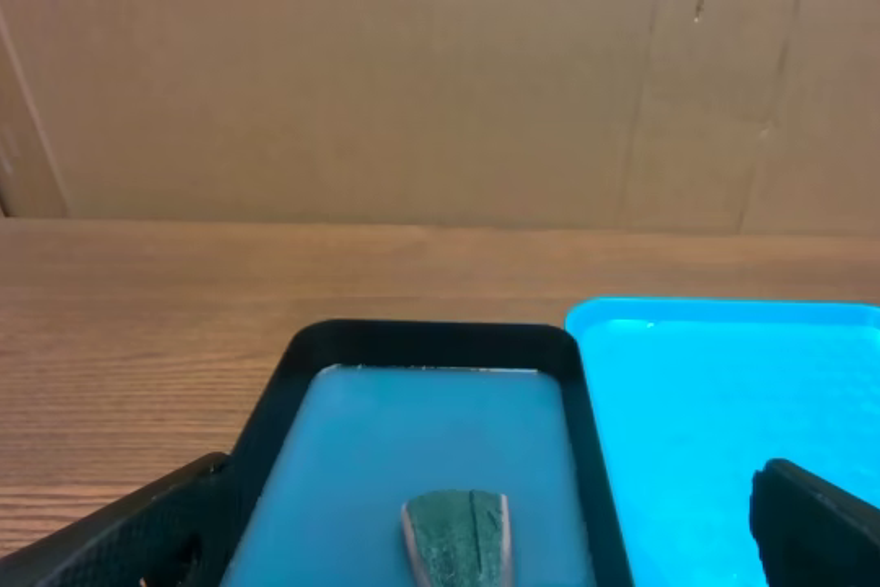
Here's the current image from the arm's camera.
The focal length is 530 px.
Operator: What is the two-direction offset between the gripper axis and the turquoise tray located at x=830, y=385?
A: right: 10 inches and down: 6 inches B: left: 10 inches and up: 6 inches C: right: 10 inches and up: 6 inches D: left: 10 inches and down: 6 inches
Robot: A
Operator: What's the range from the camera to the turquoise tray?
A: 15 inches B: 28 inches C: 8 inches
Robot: A
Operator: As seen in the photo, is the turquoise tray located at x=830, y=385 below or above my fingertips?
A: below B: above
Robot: B
